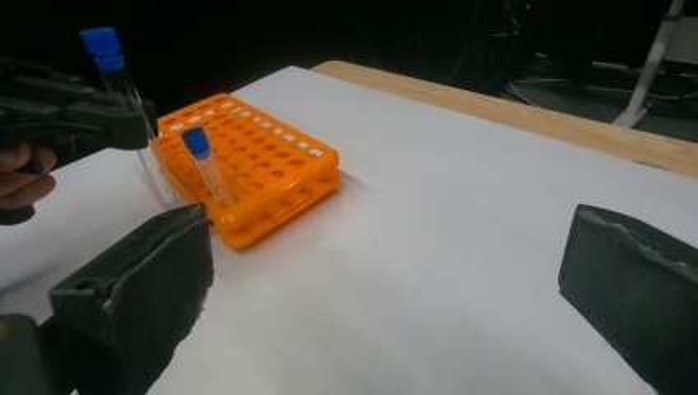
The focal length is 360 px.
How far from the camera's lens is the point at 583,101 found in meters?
1.609

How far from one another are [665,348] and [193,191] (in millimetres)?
315

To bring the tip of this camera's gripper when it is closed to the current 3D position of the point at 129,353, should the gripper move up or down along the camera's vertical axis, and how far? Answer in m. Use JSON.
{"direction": "down", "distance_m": 0.019}

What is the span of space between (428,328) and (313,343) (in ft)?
0.255

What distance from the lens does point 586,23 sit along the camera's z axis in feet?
4.568

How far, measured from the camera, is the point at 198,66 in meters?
0.982

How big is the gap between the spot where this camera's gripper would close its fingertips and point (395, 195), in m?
0.236

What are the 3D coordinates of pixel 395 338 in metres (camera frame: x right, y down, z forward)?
(0.031, 0.093, 0.235)

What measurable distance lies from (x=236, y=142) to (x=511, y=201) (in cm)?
27.2

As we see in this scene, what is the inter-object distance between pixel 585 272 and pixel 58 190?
0.543 m

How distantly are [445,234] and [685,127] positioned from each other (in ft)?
5.361

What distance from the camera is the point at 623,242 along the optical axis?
0.231 feet

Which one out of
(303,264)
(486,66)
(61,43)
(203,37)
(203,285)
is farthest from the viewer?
(486,66)

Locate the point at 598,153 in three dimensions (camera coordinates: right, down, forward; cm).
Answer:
(24.7, -4.3, 35.1)

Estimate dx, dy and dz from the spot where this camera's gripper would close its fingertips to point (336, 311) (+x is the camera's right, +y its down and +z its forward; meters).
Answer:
(-0.017, 0.076, 0.144)

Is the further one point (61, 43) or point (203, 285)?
point (61, 43)

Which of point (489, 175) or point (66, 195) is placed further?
point (66, 195)

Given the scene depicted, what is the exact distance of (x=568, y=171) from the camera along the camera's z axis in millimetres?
337

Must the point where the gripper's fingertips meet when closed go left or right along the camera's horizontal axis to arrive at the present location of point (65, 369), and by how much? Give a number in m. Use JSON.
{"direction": "left", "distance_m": 0.054}

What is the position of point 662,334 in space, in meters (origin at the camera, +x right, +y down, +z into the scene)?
(0.056, 0.025, 0.063)

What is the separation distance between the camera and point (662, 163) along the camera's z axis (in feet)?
1.172

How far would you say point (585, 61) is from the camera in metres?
1.427

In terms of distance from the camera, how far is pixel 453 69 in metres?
1.526

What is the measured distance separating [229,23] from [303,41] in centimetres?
35.8

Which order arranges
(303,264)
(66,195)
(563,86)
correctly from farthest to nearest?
(563,86)
(66,195)
(303,264)

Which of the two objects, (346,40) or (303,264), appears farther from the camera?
(346,40)

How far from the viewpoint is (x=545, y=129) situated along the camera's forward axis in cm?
43.2
